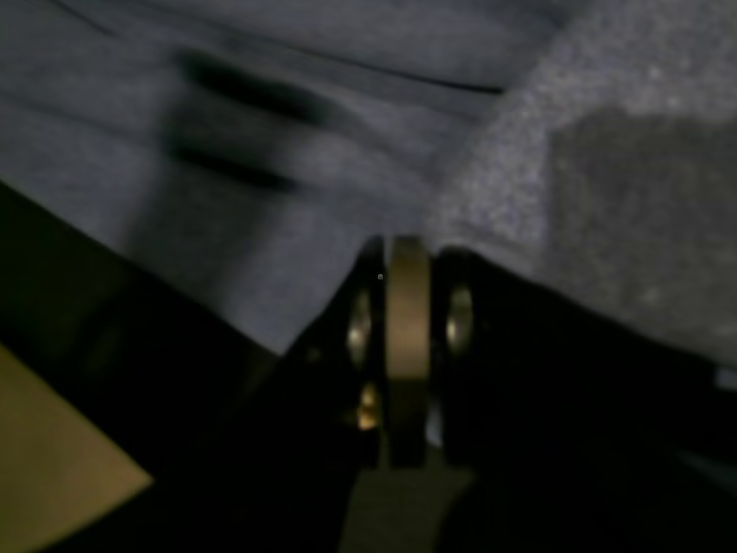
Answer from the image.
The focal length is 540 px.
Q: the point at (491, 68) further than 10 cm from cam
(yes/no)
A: Yes
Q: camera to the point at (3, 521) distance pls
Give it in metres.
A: Roughly 0.254 m
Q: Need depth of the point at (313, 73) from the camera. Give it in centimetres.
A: Roughly 20.8 cm
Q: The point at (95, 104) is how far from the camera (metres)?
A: Roughly 0.244 m
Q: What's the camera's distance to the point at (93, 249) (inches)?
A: Roughly 9.6 in
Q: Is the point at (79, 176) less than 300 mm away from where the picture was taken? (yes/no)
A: Yes
